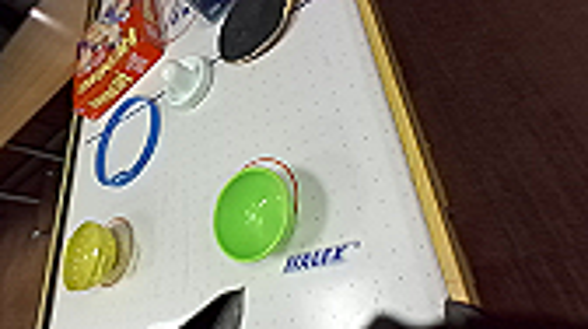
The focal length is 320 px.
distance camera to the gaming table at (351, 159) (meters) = 0.365
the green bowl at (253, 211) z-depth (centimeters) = 41.0
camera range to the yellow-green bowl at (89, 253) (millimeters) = 551
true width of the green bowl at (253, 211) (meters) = 0.108
